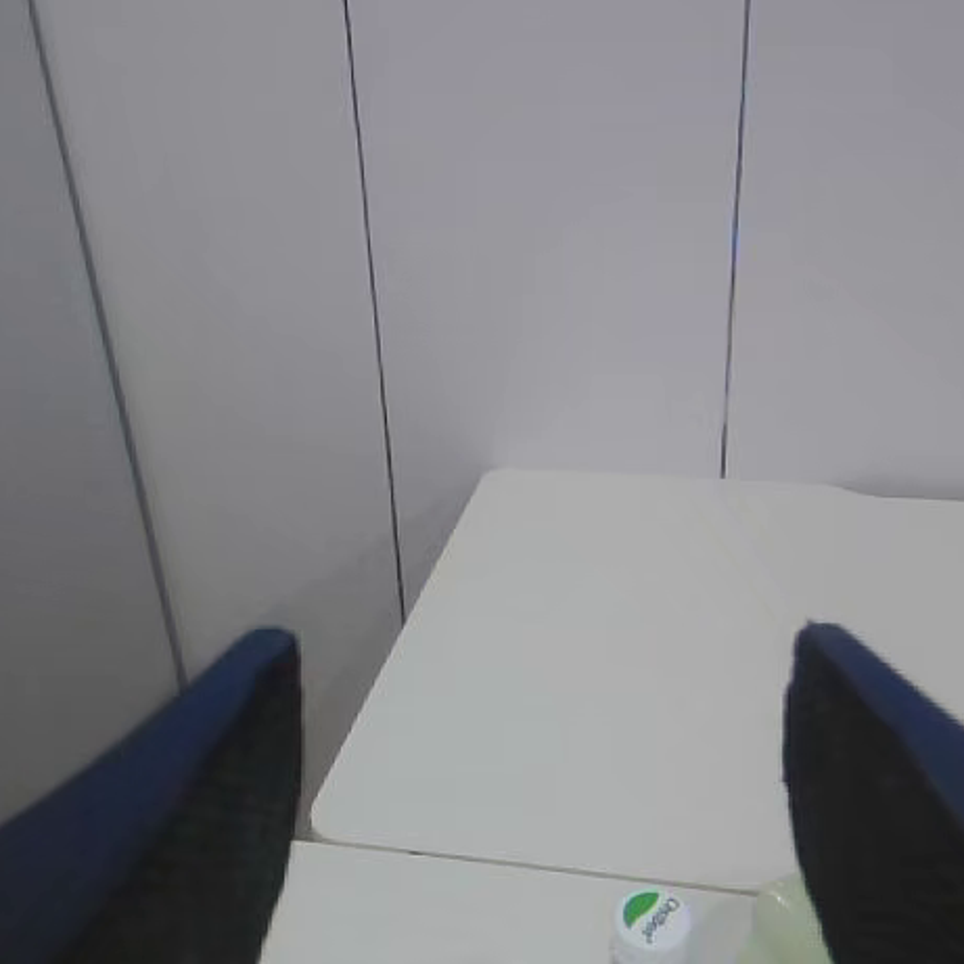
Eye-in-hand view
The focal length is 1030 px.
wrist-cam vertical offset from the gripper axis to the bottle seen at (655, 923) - Down by 26.3 centimeters.
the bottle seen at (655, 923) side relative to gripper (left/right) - Right.
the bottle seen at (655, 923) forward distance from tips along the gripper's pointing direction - 21.7 centimeters.
